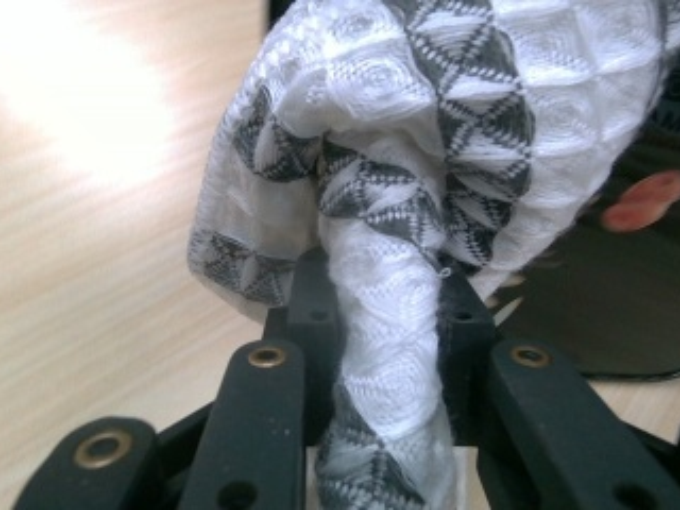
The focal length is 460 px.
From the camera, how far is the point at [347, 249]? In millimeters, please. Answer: 80 millimeters, roughly.
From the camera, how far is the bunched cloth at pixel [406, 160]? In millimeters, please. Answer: 78 millimeters, roughly.
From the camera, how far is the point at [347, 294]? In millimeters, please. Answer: 80 millimeters, roughly.
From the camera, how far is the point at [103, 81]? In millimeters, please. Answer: 253 millimeters, roughly.
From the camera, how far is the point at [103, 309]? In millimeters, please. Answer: 163 millimeters, roughly.
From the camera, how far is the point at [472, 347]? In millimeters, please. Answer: 78 millimeters, roughly.
